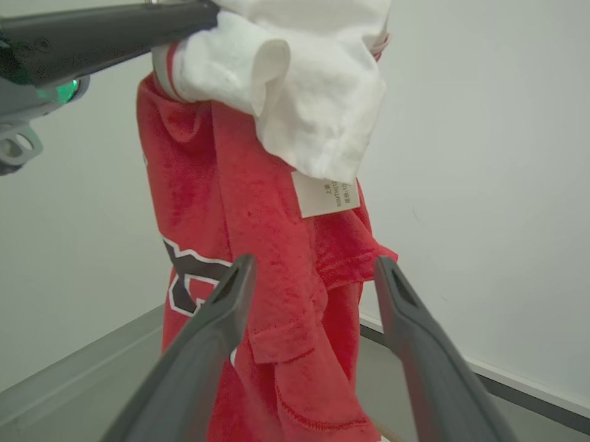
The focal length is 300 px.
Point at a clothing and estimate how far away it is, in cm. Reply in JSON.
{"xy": [280, 63], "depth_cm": 12.2}
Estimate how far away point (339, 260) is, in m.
0.17
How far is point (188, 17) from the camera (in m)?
0.12
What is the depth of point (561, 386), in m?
0.53
